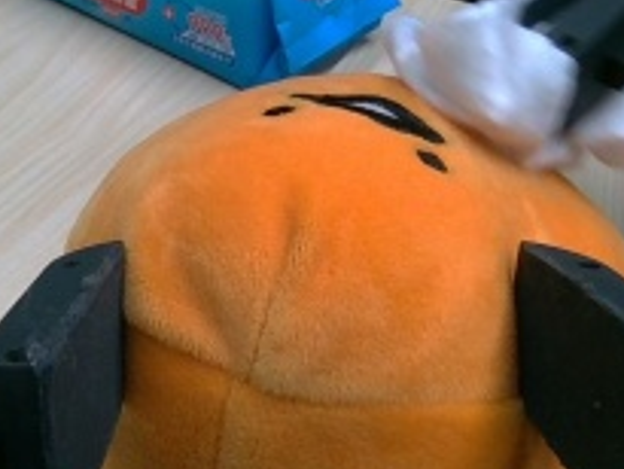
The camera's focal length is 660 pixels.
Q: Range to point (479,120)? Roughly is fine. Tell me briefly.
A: Roughly 13 cm.
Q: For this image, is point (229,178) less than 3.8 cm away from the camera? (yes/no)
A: no
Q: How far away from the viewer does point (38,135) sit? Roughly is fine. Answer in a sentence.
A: It's about 27 cm away.
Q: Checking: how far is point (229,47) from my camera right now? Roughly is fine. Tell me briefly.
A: Somewhere near 31 cm.
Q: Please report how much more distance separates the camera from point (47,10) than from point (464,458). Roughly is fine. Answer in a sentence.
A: The gap is 28 cm.
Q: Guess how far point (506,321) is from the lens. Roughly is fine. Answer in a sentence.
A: It's 9 cm away.
